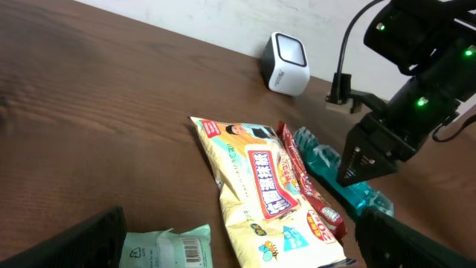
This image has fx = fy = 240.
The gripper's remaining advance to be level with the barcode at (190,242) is 7.5 cm.
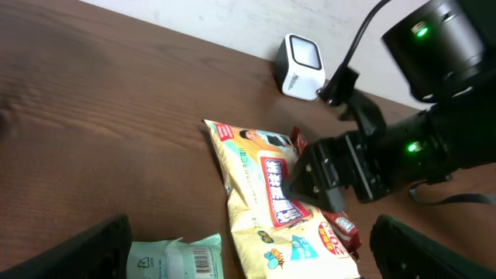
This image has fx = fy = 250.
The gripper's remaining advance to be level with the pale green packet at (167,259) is 6.1 cm.
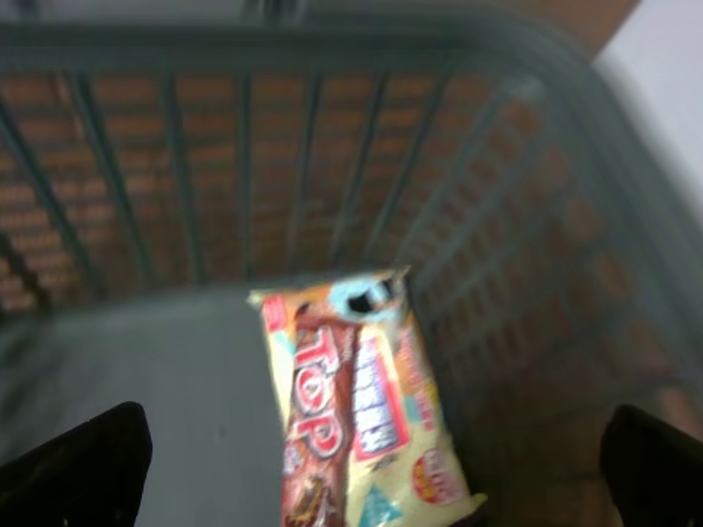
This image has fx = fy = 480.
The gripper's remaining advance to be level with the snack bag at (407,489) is 15.3 cm.
